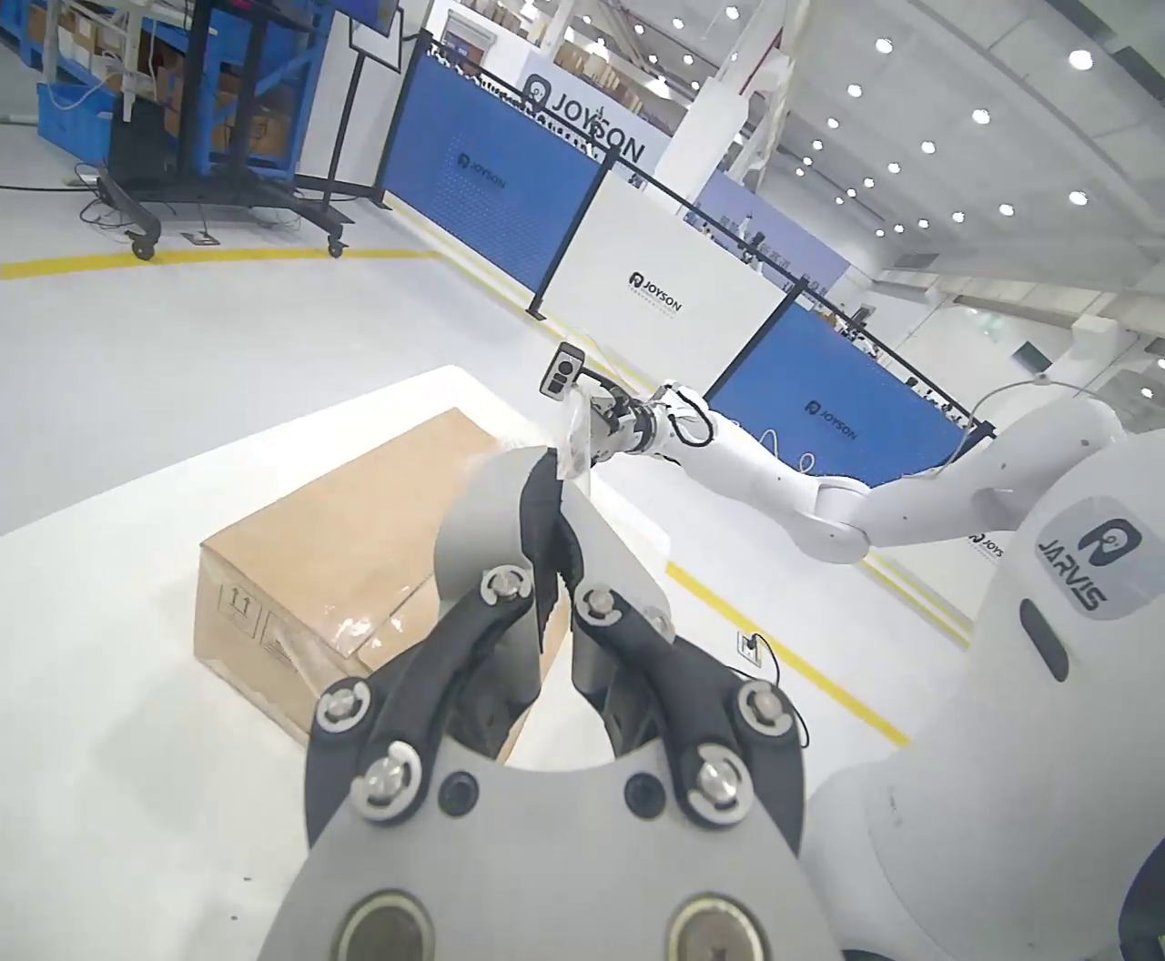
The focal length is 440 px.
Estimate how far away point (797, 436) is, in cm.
295.7
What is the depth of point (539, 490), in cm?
12.0
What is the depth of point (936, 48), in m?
3.453
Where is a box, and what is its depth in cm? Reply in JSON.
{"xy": [317, 589], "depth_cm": 28.2}
